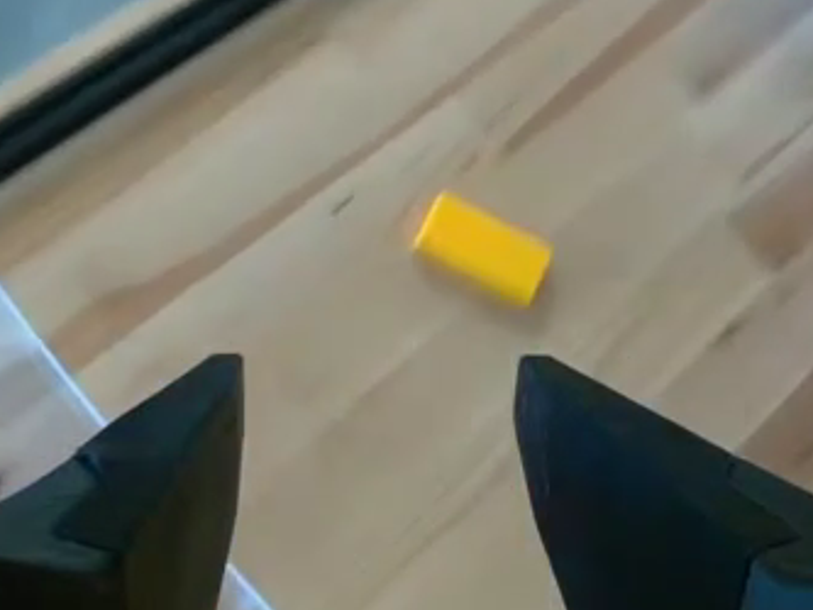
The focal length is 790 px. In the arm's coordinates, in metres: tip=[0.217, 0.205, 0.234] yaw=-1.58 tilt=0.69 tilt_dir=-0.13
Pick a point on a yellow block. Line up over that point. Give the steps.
Yellow block: at (465, 240)
Where the gripper would land: (289, 489)
Offset right in the image: about 0.082 m
Offset up in the image: about 0.115 m
Image right, in the arm's axes = (cos(yaw), sin(yaw)) = (cos(-1.58), sin(-1.58)) = (-0.009, -1.000)
Image up, in the arm's axes = (-sin(yaw), cos(yaw)) = (1.000, -0.009)
Move = offset right * image right + offset up * image up = 0.082 * (-0.009, -1.000) + 0.115 * (1.000, -0.009) = (0.114, -0.083) m
Target = tip + move = (0.217, 0.205) + (0.114, -0.083) = (0.331, 0.122) m
Length of the move = sqrt(0.114^2 + (-0.083)^2) = 0.141 m
Lined up already (within 0.02 m)? 0.141 >= 0.02, so no
